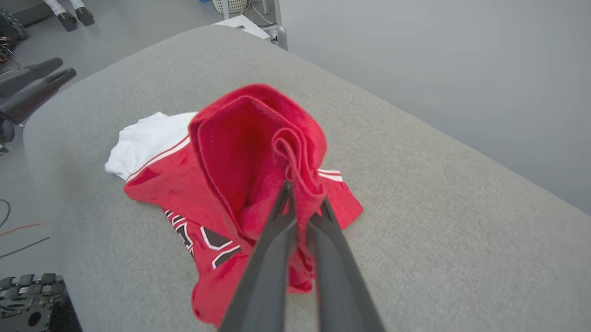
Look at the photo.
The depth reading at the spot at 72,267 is 0.274 m.
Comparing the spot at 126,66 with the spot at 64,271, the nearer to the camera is the spot at 64,271.
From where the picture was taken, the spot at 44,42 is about 1.420 m away.
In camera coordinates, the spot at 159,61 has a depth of 0.482 m.
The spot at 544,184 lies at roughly 0.433 m from the camera.
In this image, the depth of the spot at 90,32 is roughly 1.427 m.
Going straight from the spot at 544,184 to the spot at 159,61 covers 0.803 m.
